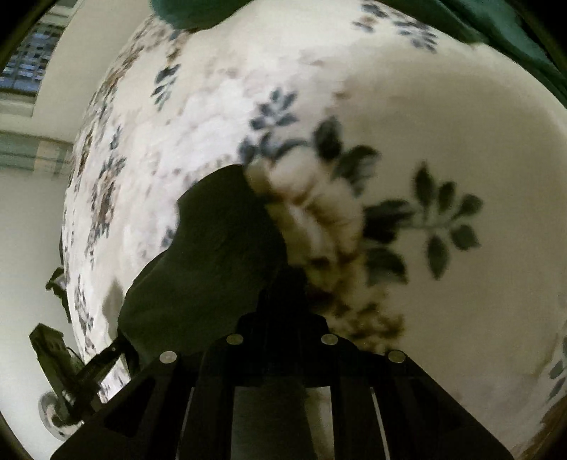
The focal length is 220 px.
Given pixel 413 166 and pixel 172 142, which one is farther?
pixel 172 142

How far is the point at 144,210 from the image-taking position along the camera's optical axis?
16.4cm

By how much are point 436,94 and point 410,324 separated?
4.37 inches

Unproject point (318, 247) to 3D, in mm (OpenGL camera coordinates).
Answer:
(16, -4, -100)

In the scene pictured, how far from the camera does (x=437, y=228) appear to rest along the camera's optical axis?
0.076m

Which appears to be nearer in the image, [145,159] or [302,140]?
[302,140]

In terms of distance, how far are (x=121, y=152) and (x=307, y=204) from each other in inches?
10.03

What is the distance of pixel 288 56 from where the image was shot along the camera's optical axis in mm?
106

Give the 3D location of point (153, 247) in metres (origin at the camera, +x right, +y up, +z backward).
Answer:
(-0.103, -0.006, -0.155)

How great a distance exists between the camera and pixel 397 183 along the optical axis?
0.273 feet

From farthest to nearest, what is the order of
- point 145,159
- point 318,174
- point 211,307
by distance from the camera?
point 145,159, point 211,307, point 318,174

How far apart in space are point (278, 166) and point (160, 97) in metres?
0.184

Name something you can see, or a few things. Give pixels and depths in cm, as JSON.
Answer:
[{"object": "blanket", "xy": [442, 124], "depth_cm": 7.1}]

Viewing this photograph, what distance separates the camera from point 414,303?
7.9cm

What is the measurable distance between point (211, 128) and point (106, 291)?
0.806 ft

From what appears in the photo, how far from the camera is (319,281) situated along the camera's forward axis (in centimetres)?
9.9

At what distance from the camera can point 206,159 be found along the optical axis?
131 millimetres

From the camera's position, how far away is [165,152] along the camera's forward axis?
155mm
